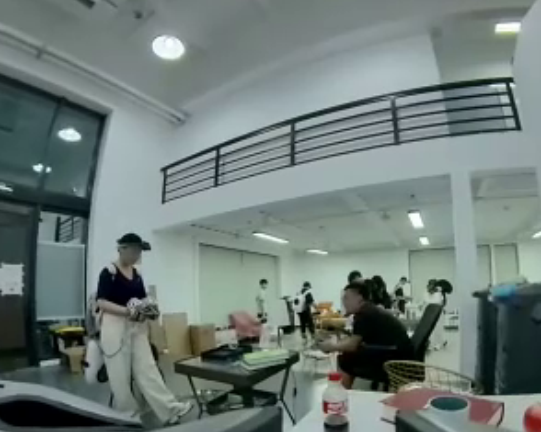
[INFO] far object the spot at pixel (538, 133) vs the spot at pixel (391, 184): the spot at pixel (391, 184)
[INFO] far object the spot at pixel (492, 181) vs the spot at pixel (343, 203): the spot at pixel (343, 203)
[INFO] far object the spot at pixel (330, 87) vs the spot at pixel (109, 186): the spot at pixel (109, 186)
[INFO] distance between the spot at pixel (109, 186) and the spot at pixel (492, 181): 6.31 metres
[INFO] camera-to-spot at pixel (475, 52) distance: 4.02 metres
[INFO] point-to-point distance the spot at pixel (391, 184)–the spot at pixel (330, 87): 2.04 metres
